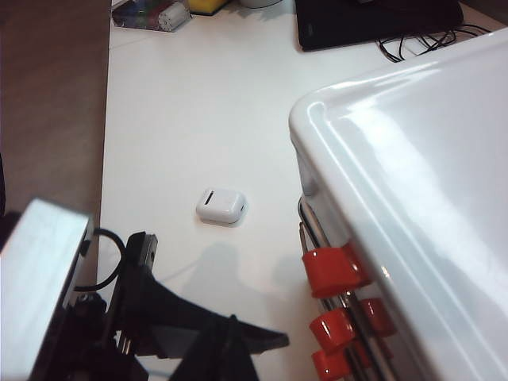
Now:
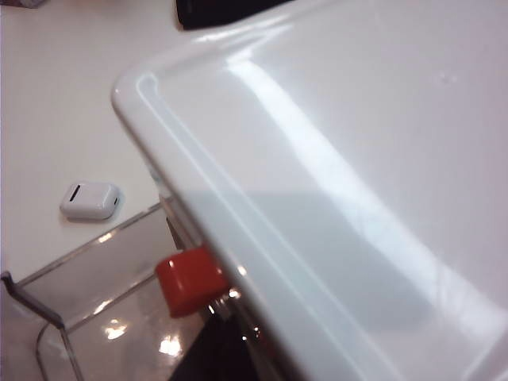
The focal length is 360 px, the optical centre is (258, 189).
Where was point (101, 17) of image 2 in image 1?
[229, 40]
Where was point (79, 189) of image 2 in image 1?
[213, 194]
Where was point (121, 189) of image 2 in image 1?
[246, 197]
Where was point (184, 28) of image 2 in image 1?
[304, 50]
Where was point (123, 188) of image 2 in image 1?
[248, 197]
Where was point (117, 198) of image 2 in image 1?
[243, 206]
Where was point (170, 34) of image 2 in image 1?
[292, 55]
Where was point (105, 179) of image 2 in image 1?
[232, 187]
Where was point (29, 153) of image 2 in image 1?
[169, 159]
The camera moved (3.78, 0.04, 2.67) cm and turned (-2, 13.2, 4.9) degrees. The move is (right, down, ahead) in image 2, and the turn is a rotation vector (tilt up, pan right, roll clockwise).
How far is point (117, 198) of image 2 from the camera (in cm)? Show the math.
In image 1: (243, 206)
Lens distortion: small
Without the rotation = (243, 206) rotated by (2, -13.2, -4.9) degrees = (159, 199)
Shift in x = 159 − 117 = 42 px
Pixels from centre = 159 − 258 = -99 px
Depth = (focal length × move right − pixels from centre × move ahead) ÷ shift = (360 × 3.78 − (-99) × 2.67) ÷ 42 = (1360.8 − (-264.33)) ÷ 42 = 1625.13 ÷ 42 = 38.7 cm
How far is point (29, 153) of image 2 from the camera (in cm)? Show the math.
In image 1: (169, 159)
Lens distortion: small
Without the rotation = (169, 159) rotated by (2, -13.2, -4.9) degrees = (70, 155)
Shift in x = 70 − 29 = 41 px
Pixels from centre = 70 − 258 = -188 px
Depth = (focal length × move right − pixels from centre × move ahead) ÷ shift = (360 × 3.78 − (-188) × 2.67) ÷ 41 = (1360.8 − (-501.96)) ÷ 41 = 1862.76 ÷ 41 = 45.4 cm
